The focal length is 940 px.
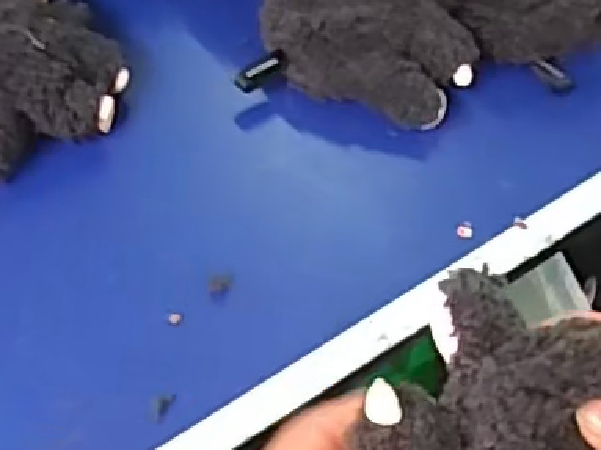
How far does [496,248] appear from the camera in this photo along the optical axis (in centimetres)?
47.2

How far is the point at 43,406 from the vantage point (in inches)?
16.54

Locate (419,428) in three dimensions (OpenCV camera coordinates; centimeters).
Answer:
(3.7, 6.4, 28.5)

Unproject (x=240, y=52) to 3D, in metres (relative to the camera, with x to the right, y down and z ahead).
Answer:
(-0.034, -0.099, 0.556)

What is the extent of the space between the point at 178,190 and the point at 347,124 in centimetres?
10.2

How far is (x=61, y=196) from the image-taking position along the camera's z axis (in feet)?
1.635

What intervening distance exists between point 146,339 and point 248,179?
0.369ft

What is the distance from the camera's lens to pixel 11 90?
18.86 inches

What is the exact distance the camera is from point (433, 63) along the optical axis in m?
0.519

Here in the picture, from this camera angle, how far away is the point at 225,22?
0.570 metres

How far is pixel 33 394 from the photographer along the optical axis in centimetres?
42.4

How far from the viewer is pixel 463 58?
519 mm

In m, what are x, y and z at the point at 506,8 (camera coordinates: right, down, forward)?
(0.116, -0.120, 0.531)

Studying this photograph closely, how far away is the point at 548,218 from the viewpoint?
487mm
